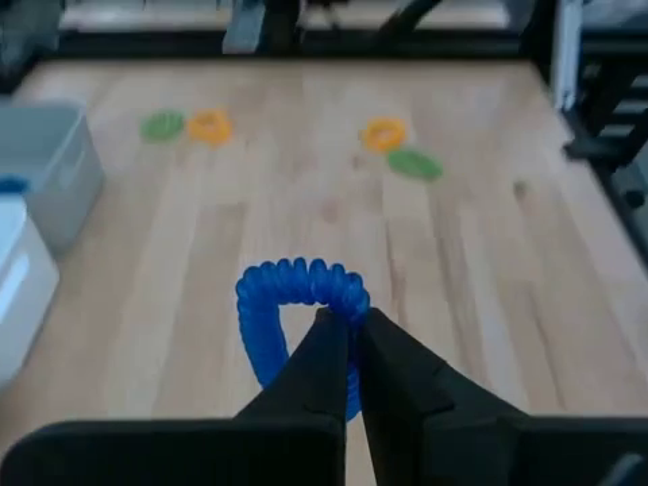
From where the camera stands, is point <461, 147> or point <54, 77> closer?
Point <461, 147>.
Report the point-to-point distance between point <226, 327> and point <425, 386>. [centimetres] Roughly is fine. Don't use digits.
Thirty-one centimetres.
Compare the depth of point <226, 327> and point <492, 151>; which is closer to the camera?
Point <226, 327>.
